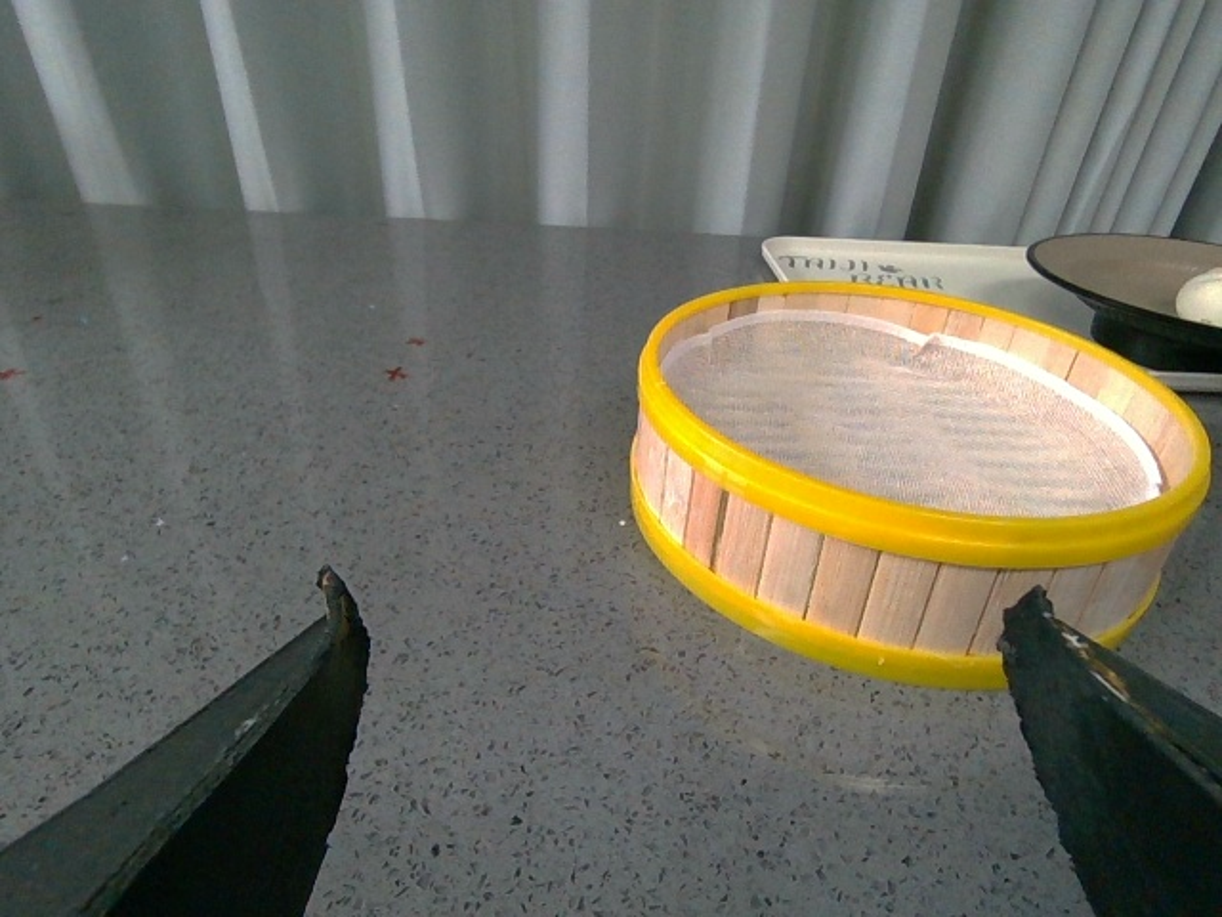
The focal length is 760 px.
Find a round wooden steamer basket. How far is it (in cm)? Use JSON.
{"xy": [867, 583], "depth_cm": 24.2}
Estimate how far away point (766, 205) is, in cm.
71.7
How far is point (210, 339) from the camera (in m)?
0.478
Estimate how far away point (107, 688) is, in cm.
24.0
